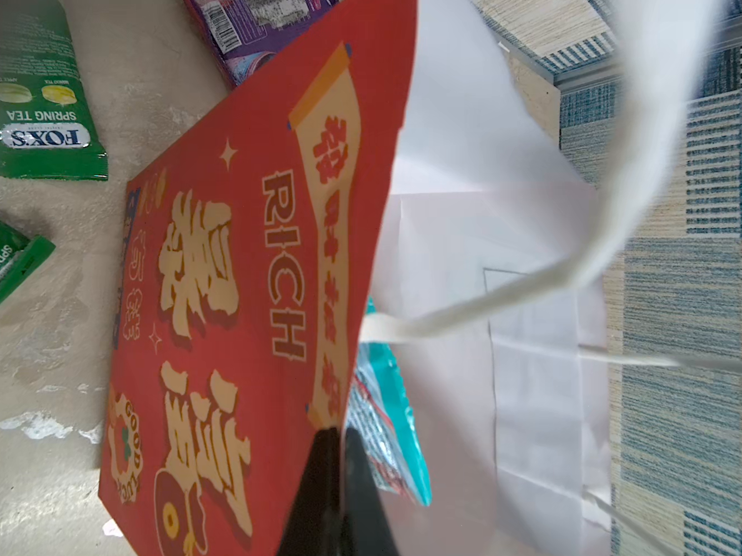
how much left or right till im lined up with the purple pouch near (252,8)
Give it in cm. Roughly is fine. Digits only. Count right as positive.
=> -7
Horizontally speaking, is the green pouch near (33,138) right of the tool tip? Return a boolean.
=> False
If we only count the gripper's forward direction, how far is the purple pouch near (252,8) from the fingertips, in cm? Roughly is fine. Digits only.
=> 30
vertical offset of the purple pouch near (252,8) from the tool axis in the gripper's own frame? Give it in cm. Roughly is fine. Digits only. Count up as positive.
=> 11
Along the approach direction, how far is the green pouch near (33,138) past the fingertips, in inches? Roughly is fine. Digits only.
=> 7
